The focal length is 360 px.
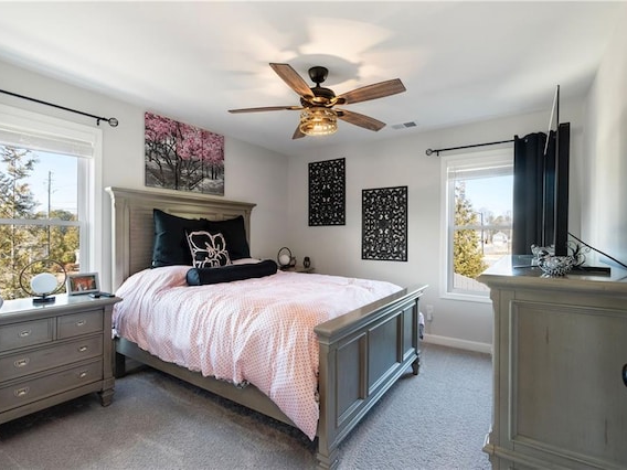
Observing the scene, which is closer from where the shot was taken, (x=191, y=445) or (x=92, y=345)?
(x=191, y=445)

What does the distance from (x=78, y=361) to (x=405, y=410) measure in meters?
2.26

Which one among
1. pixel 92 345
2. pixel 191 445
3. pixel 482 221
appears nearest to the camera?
pixel 191 445

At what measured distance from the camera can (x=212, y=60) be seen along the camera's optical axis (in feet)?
8.04

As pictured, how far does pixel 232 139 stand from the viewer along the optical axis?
4.33 meters

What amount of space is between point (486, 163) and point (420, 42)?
1.90m

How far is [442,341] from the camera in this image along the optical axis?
3.90m

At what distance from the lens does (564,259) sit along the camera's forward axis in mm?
1337

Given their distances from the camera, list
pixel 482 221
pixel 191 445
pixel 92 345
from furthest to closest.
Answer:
pixel 482 221
pixel 92 345
pixel 191 445

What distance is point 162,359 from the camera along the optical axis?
2567 millimetres

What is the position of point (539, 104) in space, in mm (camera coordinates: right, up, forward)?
(2044, 1183, 3174)

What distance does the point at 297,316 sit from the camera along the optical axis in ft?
6.58

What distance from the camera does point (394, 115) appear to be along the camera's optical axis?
3479mm

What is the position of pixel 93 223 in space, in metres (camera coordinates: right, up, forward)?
(-1.87, 0.10, 3.07)

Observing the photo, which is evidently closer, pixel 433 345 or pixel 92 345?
pixel 92 345

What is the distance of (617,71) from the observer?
1968 mm

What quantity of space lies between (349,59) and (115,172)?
2254 millimetres

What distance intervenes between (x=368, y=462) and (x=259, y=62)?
102 inches

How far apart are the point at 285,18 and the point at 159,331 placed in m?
2.19

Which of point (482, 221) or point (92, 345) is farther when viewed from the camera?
point (482, 221)

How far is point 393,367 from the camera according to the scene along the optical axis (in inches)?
103

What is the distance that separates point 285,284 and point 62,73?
2.33 metres

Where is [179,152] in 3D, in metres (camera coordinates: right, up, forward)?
(-1.39, 0.86, 3.73)
